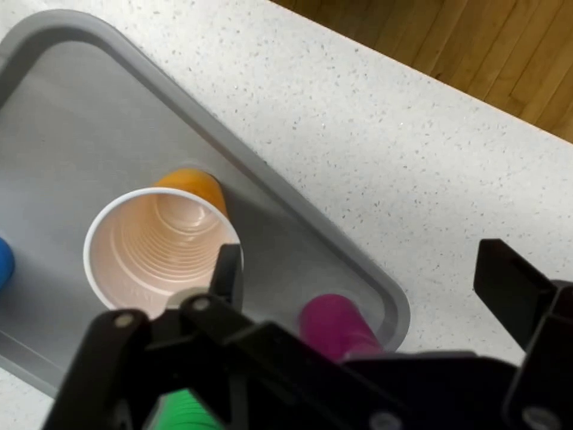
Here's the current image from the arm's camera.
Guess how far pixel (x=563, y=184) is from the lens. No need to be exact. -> Close to 39 centimeters.
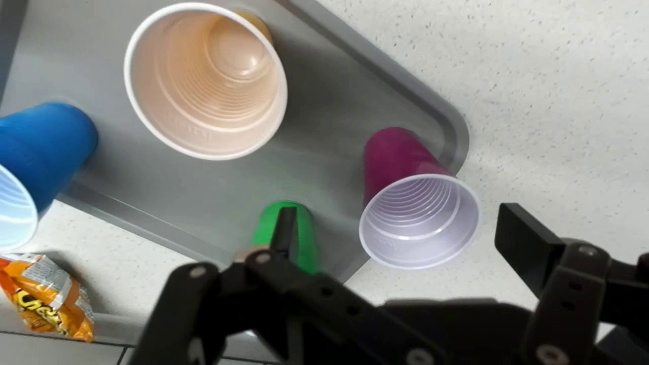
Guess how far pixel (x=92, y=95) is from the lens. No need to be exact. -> Close to 34 centimeters.
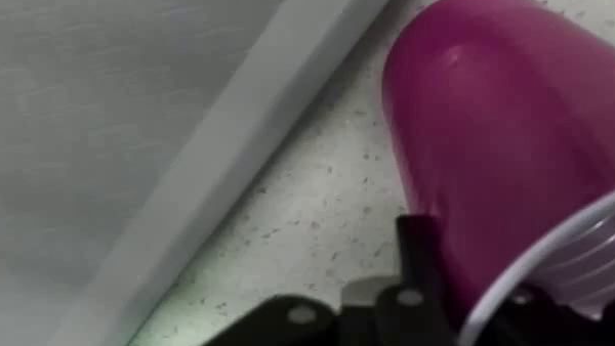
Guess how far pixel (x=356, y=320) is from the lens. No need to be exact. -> Close to 13 centimeters.
